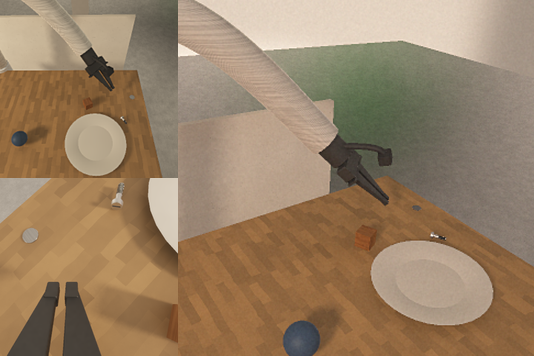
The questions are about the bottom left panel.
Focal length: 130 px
* **lateral move to align with the coin:** 2.0 inches to the left
* **sideways offset of the bolt from fingertips:** 2.5 inches to the right
* **Cam-frame end effector up/down to face the bolt:** Up
* **fingers to the bolt forward along the approach axis:** 3.6 inches
* **the coin axial distance ahead of gripper:** 3.4 inches
* **the coin above/below tool axis (wrist cam):** 0.7 inches up
